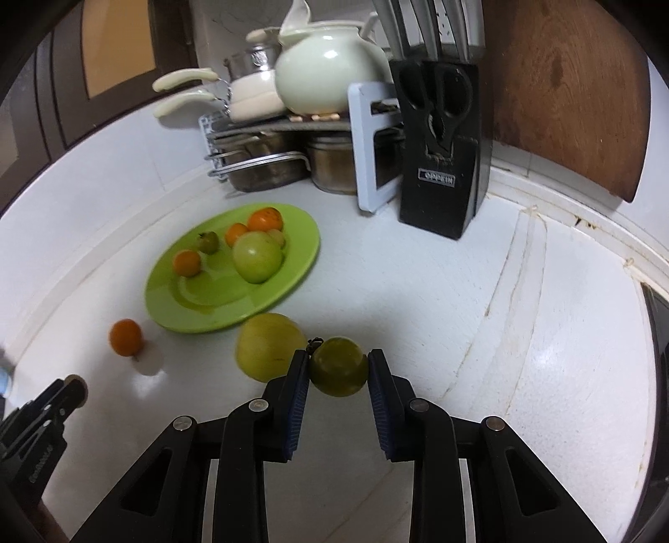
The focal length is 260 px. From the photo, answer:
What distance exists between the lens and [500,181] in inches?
13.02

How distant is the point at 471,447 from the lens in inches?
2.37

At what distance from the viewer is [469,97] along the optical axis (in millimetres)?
149

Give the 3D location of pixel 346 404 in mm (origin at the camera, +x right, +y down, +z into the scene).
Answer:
(6, 79, 160)

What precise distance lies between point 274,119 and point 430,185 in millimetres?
259

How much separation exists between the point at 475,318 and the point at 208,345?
23.3cm

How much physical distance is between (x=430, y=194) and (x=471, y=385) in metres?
0.200

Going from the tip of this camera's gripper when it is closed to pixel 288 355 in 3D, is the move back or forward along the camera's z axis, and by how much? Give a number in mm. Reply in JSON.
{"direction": "forward", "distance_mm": 25}

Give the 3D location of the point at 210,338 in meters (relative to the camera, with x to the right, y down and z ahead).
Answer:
(-0.115, 0.047, 0.210)

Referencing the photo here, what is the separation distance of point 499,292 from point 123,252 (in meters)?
0.594

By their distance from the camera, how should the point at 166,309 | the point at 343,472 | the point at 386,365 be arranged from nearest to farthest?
the point at 386,365 < the point at 343,472 < the point at 166,309

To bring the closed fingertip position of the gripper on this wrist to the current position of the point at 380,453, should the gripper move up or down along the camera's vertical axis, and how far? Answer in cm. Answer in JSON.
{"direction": "down", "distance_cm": 6.7}

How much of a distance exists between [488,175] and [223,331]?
0.396 metres

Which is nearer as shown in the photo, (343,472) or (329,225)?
(343,472)

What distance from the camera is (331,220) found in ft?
1.073

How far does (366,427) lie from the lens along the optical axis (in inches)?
5.80

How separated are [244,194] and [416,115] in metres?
0.346

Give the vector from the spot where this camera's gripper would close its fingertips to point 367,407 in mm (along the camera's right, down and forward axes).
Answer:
(18, 43, 28)

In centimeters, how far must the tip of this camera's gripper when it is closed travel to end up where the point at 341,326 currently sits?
7.9

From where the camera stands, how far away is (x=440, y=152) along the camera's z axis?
224 mm

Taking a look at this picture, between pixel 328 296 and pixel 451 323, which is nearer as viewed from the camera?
pixel 451 323

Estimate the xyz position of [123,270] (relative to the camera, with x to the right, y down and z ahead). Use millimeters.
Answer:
(-360, -27, 321)

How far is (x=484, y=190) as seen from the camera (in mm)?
311

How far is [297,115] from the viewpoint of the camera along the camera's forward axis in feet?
0.946

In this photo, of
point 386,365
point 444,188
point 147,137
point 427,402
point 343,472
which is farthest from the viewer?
point 147,137

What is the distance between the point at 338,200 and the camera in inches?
14.45

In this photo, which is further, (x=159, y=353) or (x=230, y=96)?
(x=230, y=96)
